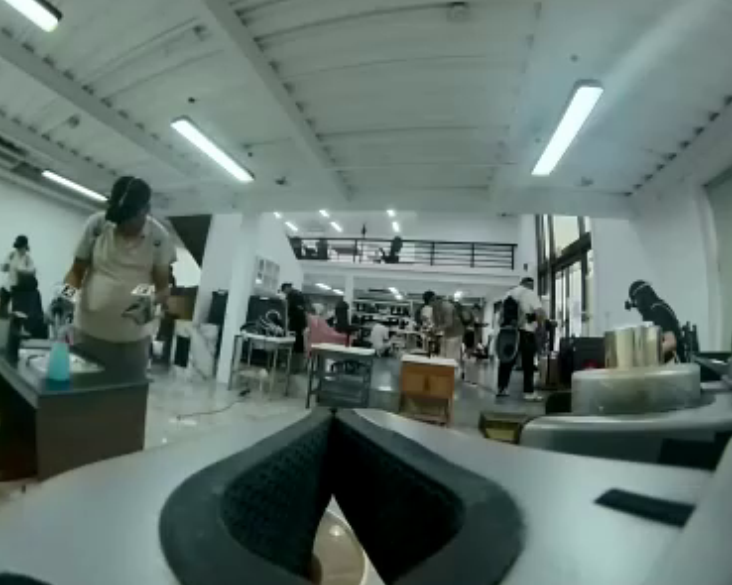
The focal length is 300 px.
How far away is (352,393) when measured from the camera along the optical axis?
11.566ft

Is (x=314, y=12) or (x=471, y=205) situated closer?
(x=314, y=12)

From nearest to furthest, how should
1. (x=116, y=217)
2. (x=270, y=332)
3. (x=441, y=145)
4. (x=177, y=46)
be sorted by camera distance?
(x=116, y=217) → (x=177, y=46) → (x=441, y=145) → (x=270, y=332)

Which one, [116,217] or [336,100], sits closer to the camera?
[116,217]

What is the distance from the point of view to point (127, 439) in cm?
87.6

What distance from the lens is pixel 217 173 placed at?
3312 mm

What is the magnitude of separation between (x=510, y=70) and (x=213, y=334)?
4.090m

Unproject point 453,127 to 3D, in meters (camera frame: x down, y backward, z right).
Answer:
(-1.381, -2.310, 0.770)

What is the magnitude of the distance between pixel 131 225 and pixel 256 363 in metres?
2.926

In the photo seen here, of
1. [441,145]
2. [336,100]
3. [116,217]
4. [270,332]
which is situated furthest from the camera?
[270,332]

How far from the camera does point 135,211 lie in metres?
1.086

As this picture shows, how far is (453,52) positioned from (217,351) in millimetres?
4047

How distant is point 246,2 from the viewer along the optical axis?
3.816 feet

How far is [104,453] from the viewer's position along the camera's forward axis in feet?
2.518

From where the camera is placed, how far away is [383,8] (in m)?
1.240

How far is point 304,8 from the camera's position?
48.78 inches

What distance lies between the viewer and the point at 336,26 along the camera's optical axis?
137.4 cm

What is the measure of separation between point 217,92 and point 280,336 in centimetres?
270.4

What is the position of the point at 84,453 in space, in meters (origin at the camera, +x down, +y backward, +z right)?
(0.565, -0.688, -0.908)

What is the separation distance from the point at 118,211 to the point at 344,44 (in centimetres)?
162.4

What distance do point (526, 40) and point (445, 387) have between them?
3.053m

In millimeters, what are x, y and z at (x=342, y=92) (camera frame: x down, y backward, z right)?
(-1508, -1970, -150)
